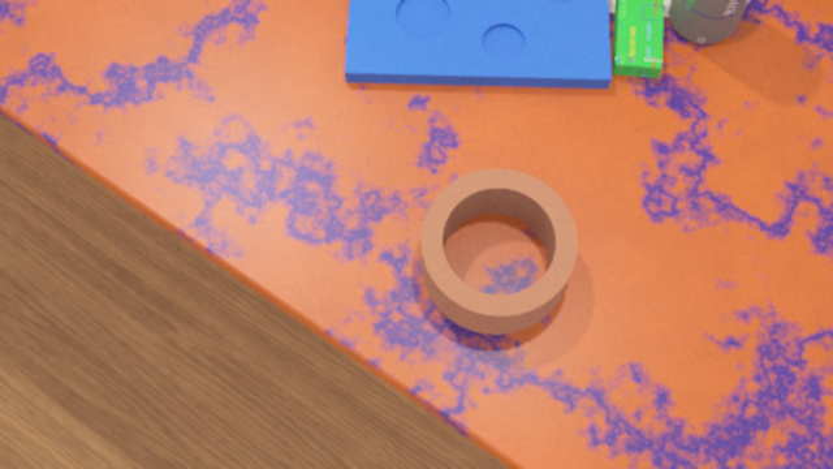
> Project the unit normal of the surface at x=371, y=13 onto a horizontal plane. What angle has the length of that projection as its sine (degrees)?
0°
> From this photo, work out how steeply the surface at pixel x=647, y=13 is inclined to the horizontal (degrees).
0°
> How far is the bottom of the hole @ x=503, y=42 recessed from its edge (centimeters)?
0.5 cm
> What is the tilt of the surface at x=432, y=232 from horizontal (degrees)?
0°
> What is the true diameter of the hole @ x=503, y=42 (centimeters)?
3.3 cm
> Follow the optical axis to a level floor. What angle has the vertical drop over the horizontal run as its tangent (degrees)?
70°
